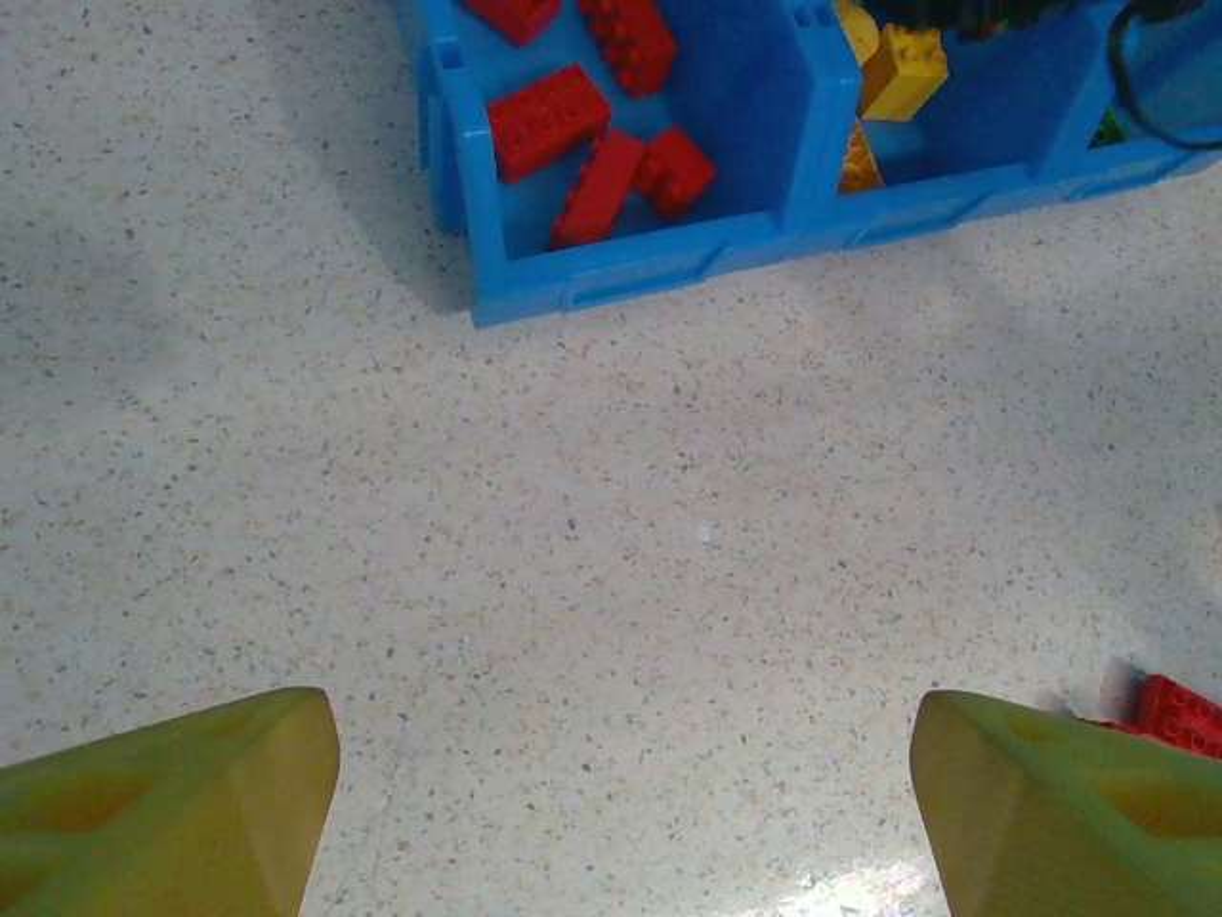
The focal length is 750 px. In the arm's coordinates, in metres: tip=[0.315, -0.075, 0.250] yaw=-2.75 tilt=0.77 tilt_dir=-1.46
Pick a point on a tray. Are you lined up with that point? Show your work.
Tray: at (631, 268)
Going straight down, the gripper lands at: (480, 677)
Error right in the image ≈ 0.052 m
Error up in the image ≈ 0.171 m
Image right, in the arm's axes = (cos(yaw), sin(yaw)) = (cos(-2.75), sin(-2.75)) = (-0.924, -0.382)
Image up, in the arm's axes = (-sin(yaw), cos(yaw)) = (0.382, -0.924)
Move = error right × image right + error up × image up = 0.052 × (-0.924, -0.382) + 0.171 × (0.382, -0.924) = (0.017, -0.178) m
Goal = tip + move = (0.315, -0.075) + (0.017, -0.178) = (0.332, -0.253) m
Distance to move = √(0.017² + (-0.178)²) = 0.179 m
Lined up (within 0.02 m)? 0.179 ≥ 0.02, so no
